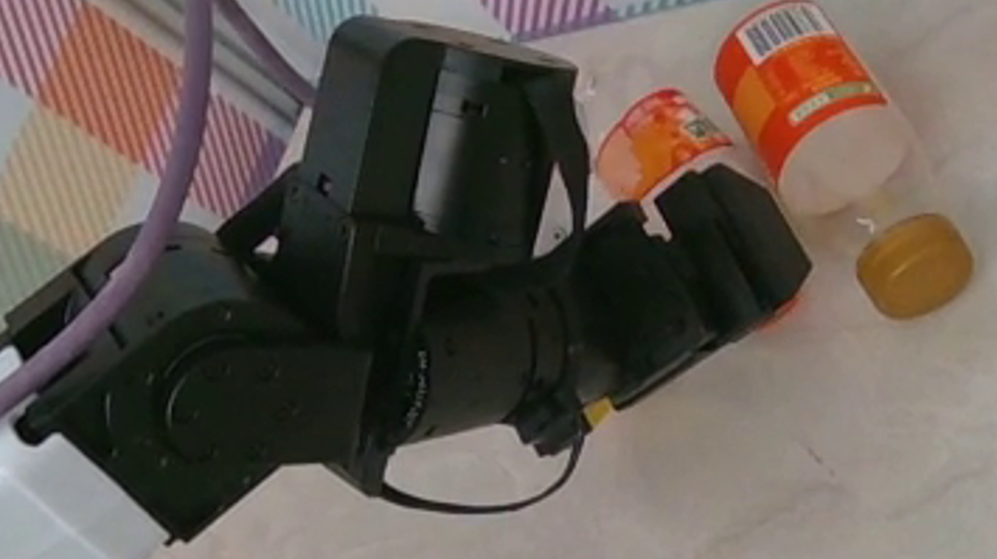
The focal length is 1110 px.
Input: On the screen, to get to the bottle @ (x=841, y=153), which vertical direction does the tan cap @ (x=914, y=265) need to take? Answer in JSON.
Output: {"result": "up"}
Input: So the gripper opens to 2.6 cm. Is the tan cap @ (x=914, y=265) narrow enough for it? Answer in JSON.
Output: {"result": false}
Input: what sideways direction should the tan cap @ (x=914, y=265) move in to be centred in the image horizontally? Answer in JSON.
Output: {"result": "left"}
